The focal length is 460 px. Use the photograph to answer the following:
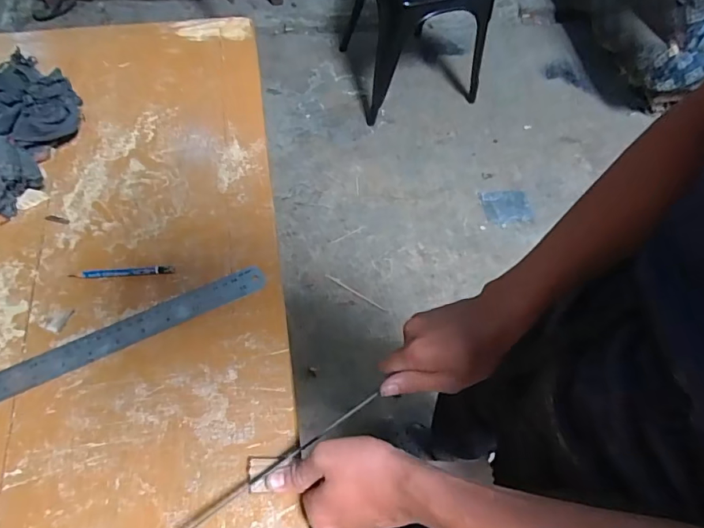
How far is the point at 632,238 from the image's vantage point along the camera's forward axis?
1.275 feet

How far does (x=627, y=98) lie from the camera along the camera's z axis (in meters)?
1.812

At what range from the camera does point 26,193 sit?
480mm

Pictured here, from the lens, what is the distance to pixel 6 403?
39.4cm

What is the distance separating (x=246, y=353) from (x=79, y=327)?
0.539ft

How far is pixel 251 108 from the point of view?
1.881 feet

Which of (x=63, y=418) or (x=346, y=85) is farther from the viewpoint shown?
(x=346, y=85)

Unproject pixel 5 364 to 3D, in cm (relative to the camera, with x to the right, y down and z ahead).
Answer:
(-32.3, 9.4, 40.9)

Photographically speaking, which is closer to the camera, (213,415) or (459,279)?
(213,415)

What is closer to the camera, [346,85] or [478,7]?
[478,7]

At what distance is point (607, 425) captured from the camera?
0.382 m

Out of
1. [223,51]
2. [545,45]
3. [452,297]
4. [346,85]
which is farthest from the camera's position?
[545,45]

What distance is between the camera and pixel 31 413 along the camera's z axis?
39.3 centimetres

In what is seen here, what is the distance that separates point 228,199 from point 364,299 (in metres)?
0.866

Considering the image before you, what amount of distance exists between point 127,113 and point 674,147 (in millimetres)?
578

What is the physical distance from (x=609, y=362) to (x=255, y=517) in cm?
31.0

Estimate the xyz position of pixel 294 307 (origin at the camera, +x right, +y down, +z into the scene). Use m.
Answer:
(-0.165, 0.122, 1.285)

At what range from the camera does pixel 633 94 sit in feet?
5.985

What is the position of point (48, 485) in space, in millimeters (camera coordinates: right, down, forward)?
(-254, 184, 369)

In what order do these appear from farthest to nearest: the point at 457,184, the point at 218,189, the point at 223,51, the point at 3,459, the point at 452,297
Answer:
the point at 457,184
the point at 452,297
the point at 223,51
the point at 218,189
the point at 3,459

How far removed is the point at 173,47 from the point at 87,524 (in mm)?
569

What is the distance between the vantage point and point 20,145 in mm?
485

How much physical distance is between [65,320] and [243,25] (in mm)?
467
